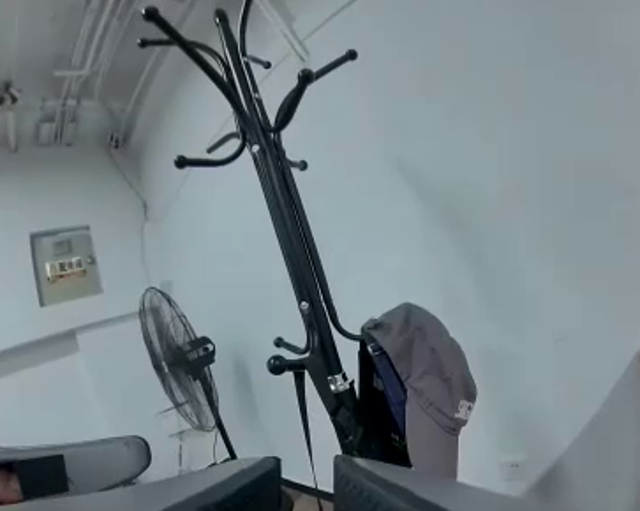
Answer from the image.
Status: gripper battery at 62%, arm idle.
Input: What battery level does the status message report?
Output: 62%
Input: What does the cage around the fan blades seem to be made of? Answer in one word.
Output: Metal
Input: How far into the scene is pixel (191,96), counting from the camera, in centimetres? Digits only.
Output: 162.6
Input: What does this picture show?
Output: A tilted view of a room with pale walls, where a black coat stand holding some items stands near a black fan.
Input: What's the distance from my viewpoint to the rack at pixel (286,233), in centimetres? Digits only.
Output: 40.9
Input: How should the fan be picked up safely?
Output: Make sure it is switched off, then hold it by its pole rather than its wire cage.
